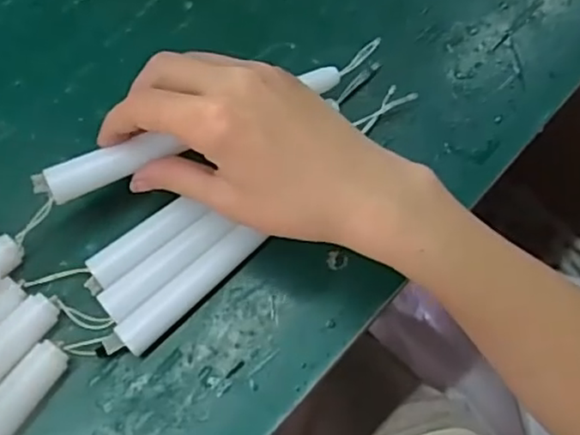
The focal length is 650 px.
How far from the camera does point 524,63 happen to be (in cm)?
35.8

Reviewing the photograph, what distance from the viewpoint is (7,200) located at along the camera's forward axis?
0.336 meters

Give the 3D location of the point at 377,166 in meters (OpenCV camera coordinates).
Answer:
(0.036, -0.021, 0.263)

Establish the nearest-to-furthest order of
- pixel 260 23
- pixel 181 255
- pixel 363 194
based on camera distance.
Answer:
pixel 363 194 → pixel 181 255 → pixel 260 23

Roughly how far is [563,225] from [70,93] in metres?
0.893

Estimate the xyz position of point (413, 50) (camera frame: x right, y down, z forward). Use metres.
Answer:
(0.072, -0.097, 0.366)

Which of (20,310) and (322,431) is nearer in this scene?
(20,310)

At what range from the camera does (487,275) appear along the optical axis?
267 mm

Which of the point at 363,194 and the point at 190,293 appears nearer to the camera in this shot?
the point at 363,194

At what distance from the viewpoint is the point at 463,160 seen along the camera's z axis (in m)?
0.342

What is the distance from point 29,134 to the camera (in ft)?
1.143

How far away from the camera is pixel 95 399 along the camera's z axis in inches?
12.04

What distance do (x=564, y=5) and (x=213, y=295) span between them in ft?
0.873

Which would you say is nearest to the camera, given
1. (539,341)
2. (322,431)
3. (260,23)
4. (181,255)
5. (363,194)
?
(363,194)

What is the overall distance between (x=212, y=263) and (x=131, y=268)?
38 mm

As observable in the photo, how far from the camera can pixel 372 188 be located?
260mm

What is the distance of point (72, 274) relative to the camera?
1.063ft

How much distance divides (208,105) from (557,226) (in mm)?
915

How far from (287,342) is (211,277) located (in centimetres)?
4.7

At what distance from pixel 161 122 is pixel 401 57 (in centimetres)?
16.4

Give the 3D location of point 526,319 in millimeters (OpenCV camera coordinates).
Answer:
(101, 43, 280)

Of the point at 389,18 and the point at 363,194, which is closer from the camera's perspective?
the point at 363,194

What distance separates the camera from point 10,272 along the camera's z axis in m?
0.318
